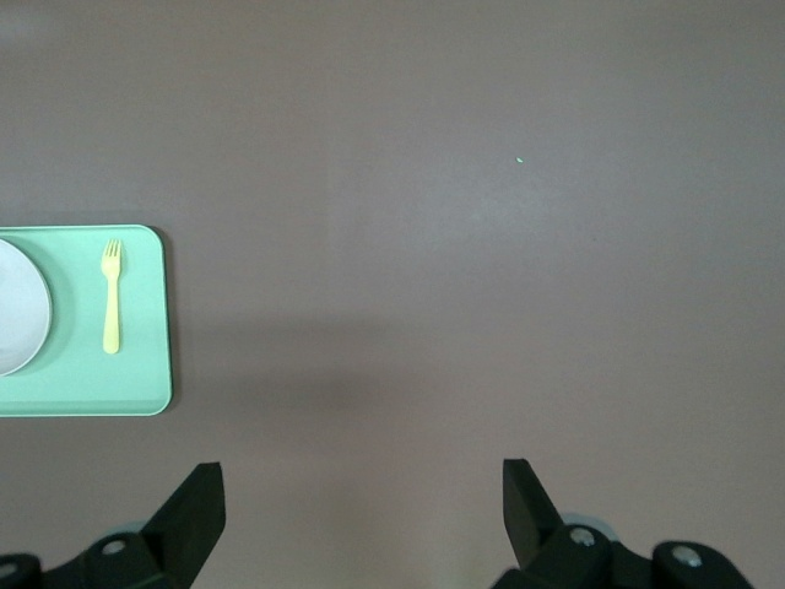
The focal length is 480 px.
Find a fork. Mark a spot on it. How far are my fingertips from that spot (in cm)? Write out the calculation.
Where the fingertips would meet: at (364, 469), depth ≈ 16.4 cm
Fork: at (113, 296), depth ≈ 65.1 cm
Forward = object depth − fingertip depth = 65.1 − 16.4 = 48.7 cm
Right of the fingertips ≈ -37.9 cm
Down from the fingertips ≈ -6.0 cm
Straight-line distance = √(forward² + right² + down²) = √(48.7² + (-37.9)² + (-6.0)²) = 62.0 cm
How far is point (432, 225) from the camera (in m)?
0.631
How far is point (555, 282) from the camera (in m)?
0.633
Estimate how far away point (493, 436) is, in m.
0.659
